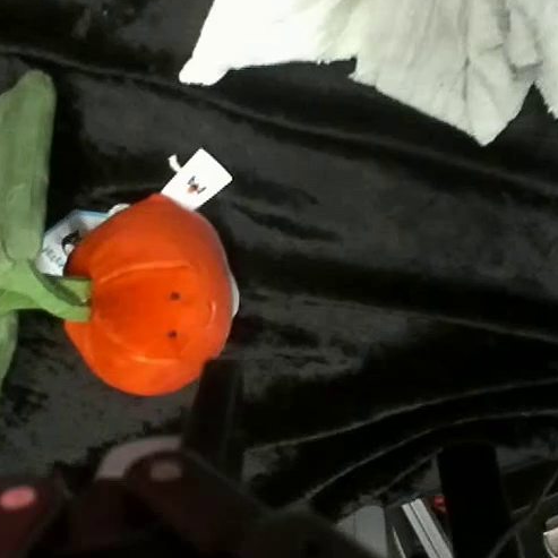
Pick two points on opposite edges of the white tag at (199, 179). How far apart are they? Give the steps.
Real size ≈ 2.5 cm
Opposite edges: (178, 201), (217, 162)
Size in the image = √((217 - 178)² + (201 - 162)²) = 55 px
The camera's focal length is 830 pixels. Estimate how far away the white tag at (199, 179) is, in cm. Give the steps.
Depth = focal length · real size / size in the image = 830 · 2.5 / 55 = 37.7 cm
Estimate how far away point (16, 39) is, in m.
0.35
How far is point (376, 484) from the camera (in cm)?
40.8
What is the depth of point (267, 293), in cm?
39.3
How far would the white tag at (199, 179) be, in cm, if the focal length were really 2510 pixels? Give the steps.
Depth = focal length · real size / size in the image = 2510 · 2.5 / 55 = 114.1 cm
